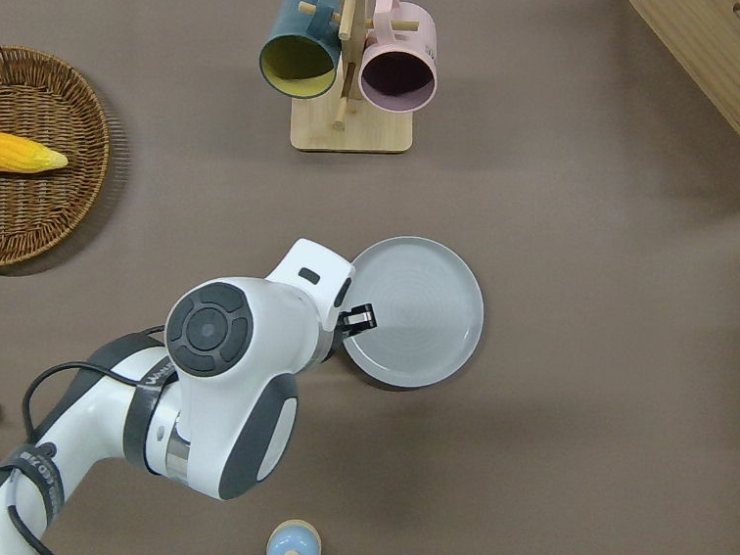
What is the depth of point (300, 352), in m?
0.592
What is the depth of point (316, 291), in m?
0.636
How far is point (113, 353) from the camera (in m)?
0.563
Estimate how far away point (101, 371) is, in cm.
55.2
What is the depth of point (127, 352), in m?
0.566
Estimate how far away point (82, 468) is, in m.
0.529
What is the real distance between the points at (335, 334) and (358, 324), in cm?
7.1
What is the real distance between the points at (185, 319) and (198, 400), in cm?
6.1
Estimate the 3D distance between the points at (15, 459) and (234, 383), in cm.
16.3
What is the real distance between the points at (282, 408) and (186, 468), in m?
0.084
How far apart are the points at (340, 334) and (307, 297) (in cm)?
9.6
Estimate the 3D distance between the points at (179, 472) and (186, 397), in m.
0.066
